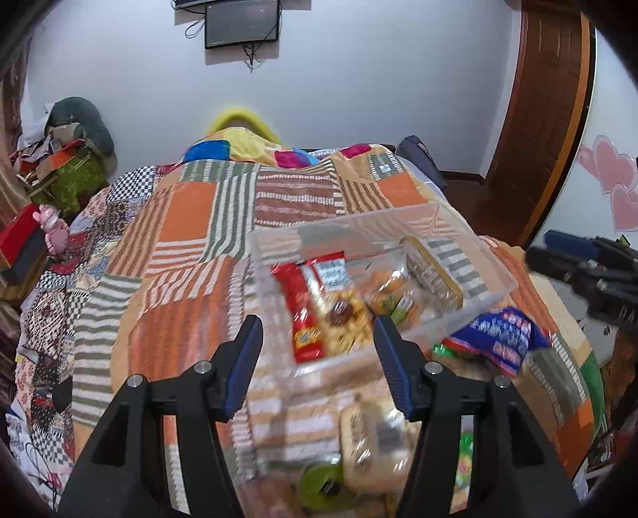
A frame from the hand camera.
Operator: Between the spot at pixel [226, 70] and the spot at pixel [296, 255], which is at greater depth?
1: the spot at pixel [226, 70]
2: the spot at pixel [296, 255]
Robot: 1
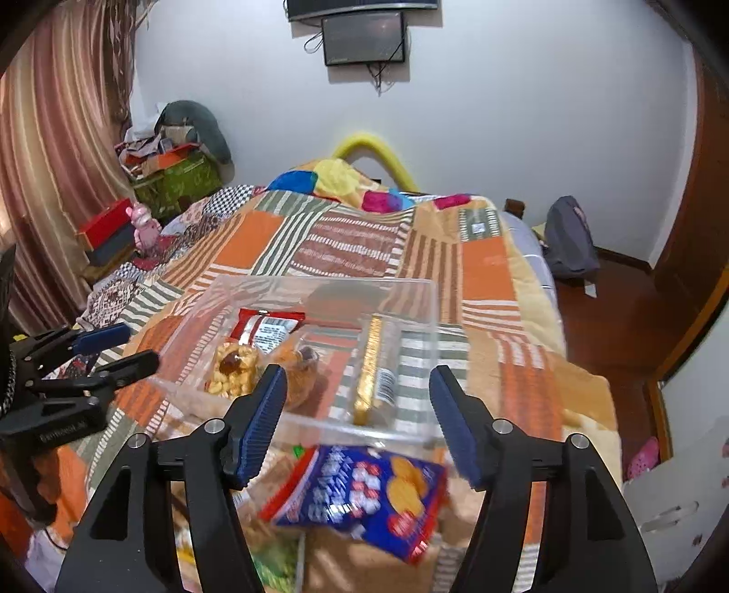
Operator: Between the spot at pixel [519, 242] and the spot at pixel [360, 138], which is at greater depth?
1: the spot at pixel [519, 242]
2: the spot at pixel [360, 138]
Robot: 2
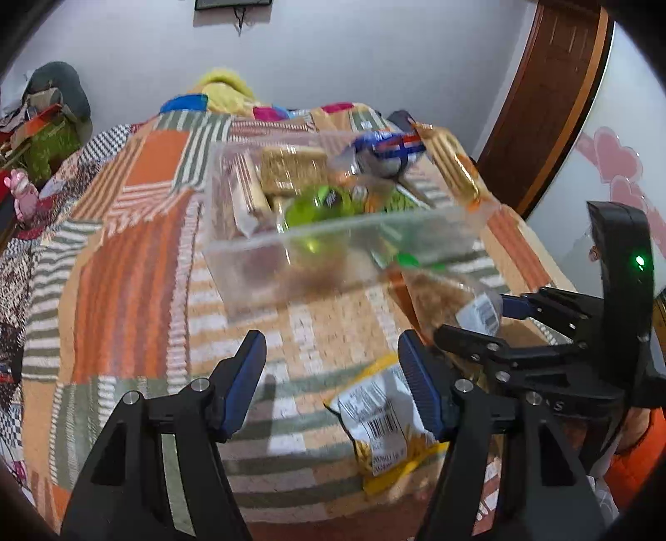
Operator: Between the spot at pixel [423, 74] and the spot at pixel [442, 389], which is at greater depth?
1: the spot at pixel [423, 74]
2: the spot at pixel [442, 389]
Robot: 1
